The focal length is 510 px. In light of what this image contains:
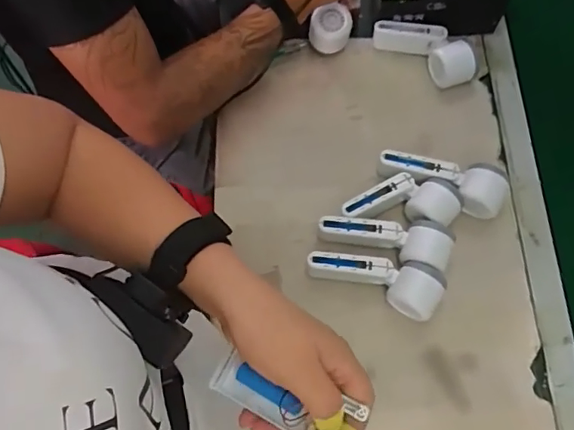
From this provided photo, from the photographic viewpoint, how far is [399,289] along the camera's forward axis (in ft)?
1.988

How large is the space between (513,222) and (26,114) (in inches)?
22.51

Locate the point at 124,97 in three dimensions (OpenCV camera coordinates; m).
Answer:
(-0.186, -0.134, 0.580)

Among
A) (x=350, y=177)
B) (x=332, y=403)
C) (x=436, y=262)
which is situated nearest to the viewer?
(x=332, y=403)

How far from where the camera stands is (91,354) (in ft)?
0.822

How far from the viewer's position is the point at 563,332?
617 millimetres

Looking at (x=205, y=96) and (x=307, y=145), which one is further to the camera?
(x=307, y=145)

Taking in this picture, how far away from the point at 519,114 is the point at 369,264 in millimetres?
343

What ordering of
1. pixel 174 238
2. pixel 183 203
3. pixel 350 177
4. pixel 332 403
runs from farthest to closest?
1. pixel 350 177
2. pixel 183 203
3. pixel 174 238
4. pixel 332 403

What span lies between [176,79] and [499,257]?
455 mm

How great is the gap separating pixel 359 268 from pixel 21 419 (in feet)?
1.468

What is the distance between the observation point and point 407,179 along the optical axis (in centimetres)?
64.9

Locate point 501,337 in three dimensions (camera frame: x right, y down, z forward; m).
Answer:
(0.260, 0.149, 0.616)

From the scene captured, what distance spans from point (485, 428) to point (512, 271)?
0.192 meters

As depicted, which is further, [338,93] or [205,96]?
[338,93]

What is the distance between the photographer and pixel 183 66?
599mm

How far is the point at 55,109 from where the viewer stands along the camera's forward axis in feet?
1.173

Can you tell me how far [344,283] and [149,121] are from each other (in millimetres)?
313

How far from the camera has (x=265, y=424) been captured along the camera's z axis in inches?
13.31

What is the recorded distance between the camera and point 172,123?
627 millimetres

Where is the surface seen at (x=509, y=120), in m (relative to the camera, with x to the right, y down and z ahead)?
(0.321, -0.137, 0.732)

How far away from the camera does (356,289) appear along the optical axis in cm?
63.6

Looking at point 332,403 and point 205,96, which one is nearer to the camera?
point 332,403
